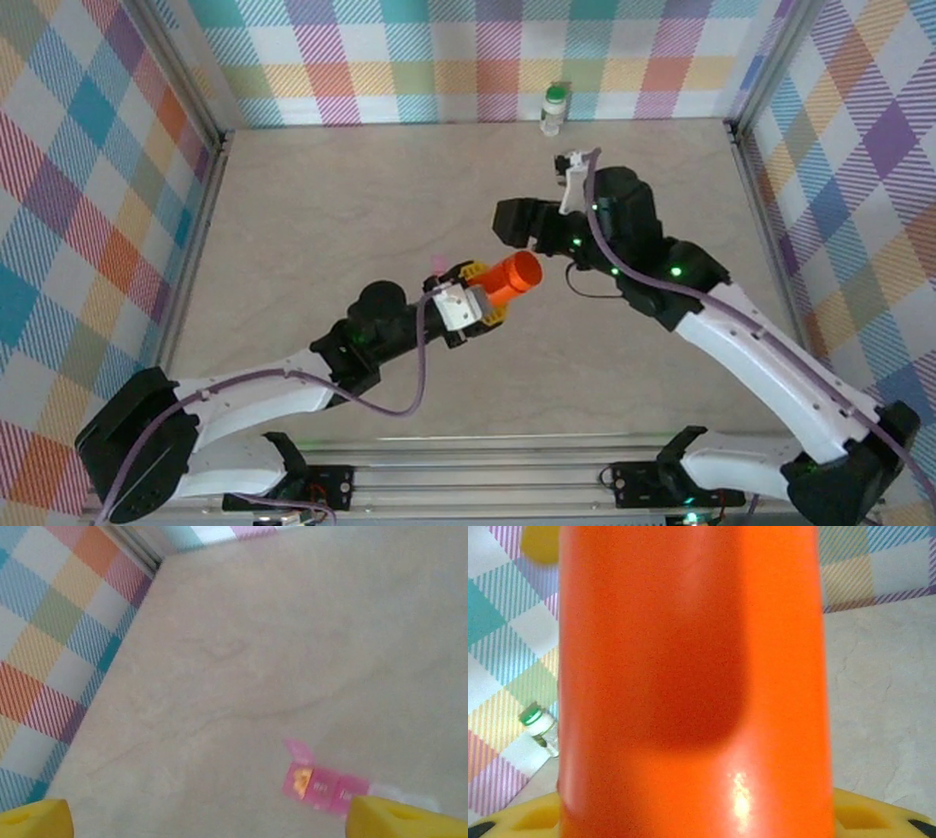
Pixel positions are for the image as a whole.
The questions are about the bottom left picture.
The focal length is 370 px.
Along the approach vector, what's the offset from the TCP to the slim pink tube at (323, 785)?
[A] 8.9 inches
[B] 5.9 inches
[C] 3.9 inches
[D] 13.5 inches

A

Lateral offset, tool tip to the slim pink tube at (323, 785)?
[A] 4.9 inches right
[B] 4.9 inches left

A

